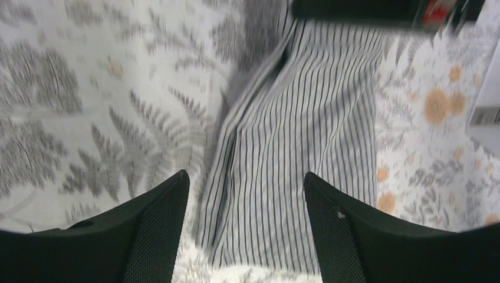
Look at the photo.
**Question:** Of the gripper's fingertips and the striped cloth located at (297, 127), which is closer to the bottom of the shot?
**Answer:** The gripper's fingertips

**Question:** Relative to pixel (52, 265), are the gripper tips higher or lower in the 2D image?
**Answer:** Higher

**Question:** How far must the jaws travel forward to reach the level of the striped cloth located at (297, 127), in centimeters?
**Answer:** Roughly 8.8 cm

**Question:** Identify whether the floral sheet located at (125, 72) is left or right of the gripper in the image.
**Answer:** Left

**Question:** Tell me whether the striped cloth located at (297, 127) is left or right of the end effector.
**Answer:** Right

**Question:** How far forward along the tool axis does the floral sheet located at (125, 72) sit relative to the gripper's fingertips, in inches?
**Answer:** Roughly 3.3 in

